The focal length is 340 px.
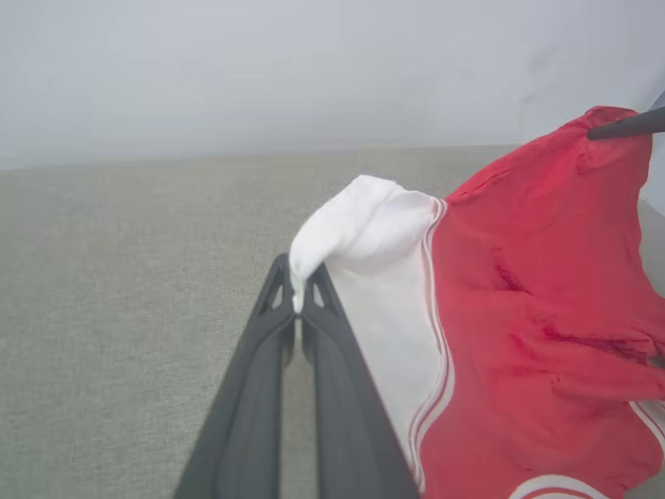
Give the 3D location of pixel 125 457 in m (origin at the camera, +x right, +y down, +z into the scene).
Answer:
(-0.134, 0.135, 0.209)

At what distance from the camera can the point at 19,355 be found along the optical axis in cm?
23.3

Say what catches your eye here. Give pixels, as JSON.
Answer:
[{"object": "garment", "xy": [528, 277]}, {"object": "white sleeve", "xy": [376, 228]}]

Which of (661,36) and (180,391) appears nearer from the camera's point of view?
(180,391)

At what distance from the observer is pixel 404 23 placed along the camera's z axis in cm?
59.6

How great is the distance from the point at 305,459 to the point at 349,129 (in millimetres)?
628

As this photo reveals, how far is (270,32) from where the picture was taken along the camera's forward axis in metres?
0.53

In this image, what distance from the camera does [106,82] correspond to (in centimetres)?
50.1

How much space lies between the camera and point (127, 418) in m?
0.22

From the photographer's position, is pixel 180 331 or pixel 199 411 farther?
pixel 180 331

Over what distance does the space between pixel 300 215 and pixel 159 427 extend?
242mm

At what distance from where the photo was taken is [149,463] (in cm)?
21.1

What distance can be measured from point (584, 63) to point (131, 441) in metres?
1.09

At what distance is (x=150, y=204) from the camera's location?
36.5cm

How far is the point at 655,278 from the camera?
43.4 cm

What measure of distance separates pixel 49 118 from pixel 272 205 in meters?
0.44

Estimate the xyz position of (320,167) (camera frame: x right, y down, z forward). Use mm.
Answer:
(-18, -117, 477)

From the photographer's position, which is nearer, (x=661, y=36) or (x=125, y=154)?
(x=125, y=154)
